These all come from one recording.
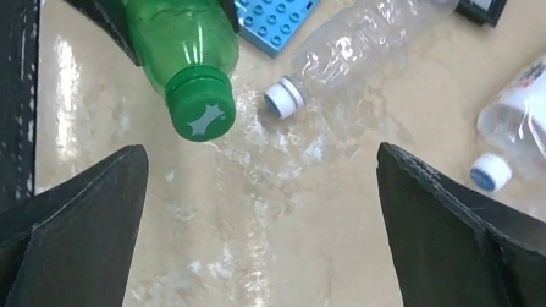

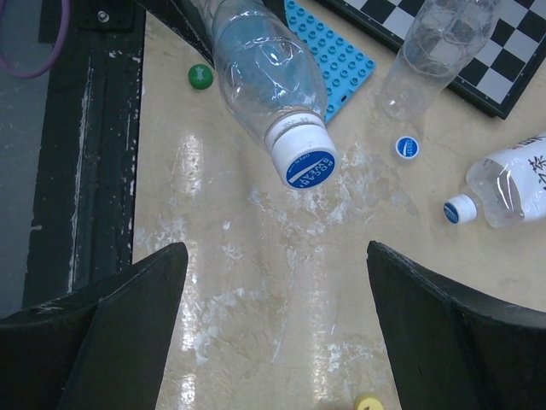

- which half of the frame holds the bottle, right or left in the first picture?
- Left.
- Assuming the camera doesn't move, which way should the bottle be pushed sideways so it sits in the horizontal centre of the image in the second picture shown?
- Left.
